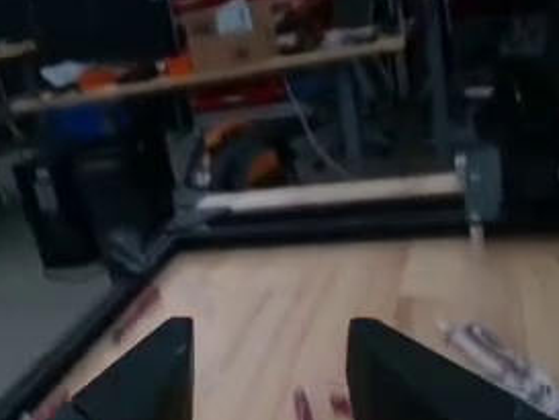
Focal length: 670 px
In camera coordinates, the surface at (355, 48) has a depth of 2.57 m.
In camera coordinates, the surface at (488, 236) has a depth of 0.62 m.
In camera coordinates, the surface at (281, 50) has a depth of 2.73 m.
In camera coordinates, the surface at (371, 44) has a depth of 2.57 m.
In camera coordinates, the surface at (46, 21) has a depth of 4.45 m.
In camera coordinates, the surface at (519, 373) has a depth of 0.42 m.
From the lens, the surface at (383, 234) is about 0.66 m away.
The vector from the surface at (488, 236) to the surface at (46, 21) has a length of 4.42 m.
